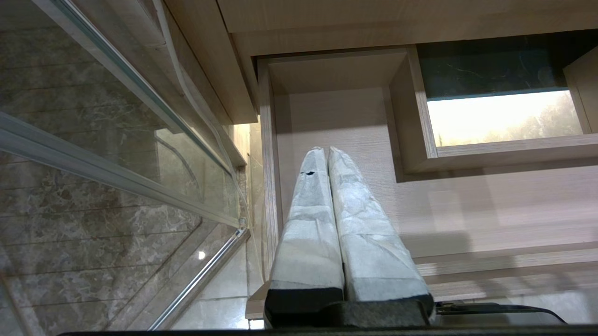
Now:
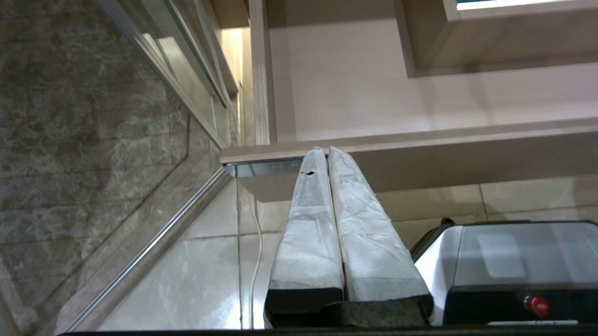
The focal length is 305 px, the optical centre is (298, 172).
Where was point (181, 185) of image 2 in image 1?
[196, 251]
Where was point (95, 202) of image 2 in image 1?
[119, 266]
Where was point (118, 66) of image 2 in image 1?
[137, 135]
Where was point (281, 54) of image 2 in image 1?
[288, 159]
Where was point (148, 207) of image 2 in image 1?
[167, 271]
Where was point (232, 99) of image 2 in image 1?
[240, 171]
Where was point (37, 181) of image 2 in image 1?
[66, 246]
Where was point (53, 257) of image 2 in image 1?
[83, 318]
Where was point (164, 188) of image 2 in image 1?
[181, 254]
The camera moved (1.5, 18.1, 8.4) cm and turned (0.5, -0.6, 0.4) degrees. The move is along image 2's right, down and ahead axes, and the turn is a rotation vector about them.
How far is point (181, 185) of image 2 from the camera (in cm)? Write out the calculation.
Same point in image 1: (196, 251)
Lens distortion: small
Without the rotation = (196, 251) rotated by (-0.5, 0.6, -0.4) degrees = (200, 254)
Parallax in y = 254 - 185 = 69 px
Pixels from centre = 254 - 172 = 82 px
Depth = (focal length · move down - pixels from centre · move ahead) / parallax = (305 · 18.1 - 82 · 8.4) / 69 = (5520.5 - 688.8) / 69 = 4831.7 / 69 = 70.0 cm
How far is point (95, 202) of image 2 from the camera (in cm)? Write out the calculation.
Same point in image 1: (119, 266)
Lens distortion: small
Without the rotation = (119, 266) rotated by (-0.5, 0.6, -0.4) degrees = (123, 270)
Parallax in y = 270 - 202 = 68 px
Pixels from centre = 270 - 172 = 98 px
Depth = (focal length · move down - pixels from centre · move ahead) / parallax = (305 · 18.1 - 98 · 8.4) / 68 = (5520.5 - 823.2) / 68 = 4697.3 / 68 = 69.1 cm
